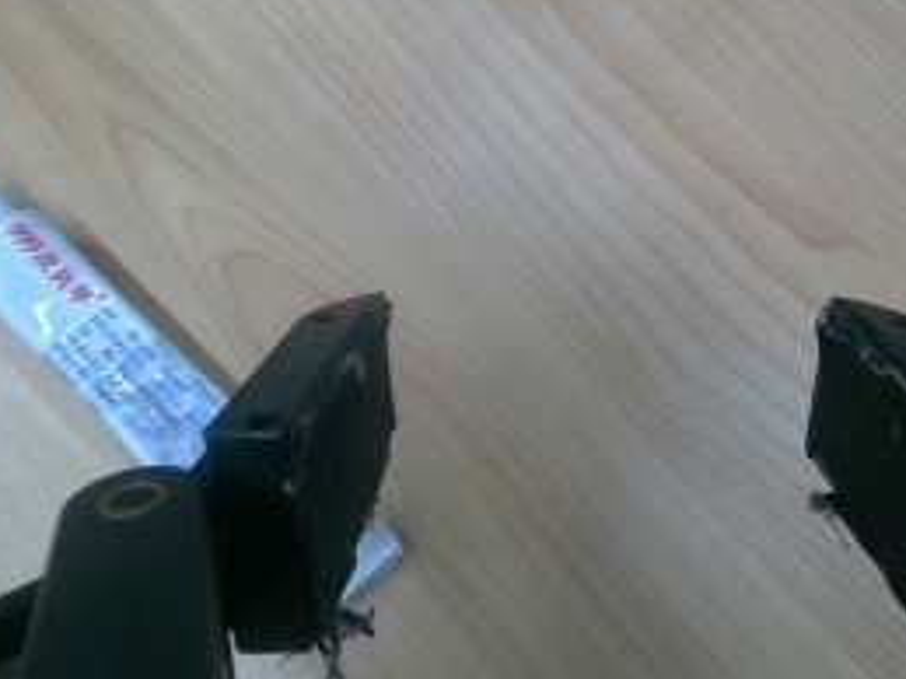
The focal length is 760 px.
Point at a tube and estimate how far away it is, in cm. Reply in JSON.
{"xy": [75, 337], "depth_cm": 15.7}
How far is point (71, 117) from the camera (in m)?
0.19
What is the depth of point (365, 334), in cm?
9.2
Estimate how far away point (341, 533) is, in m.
0.08
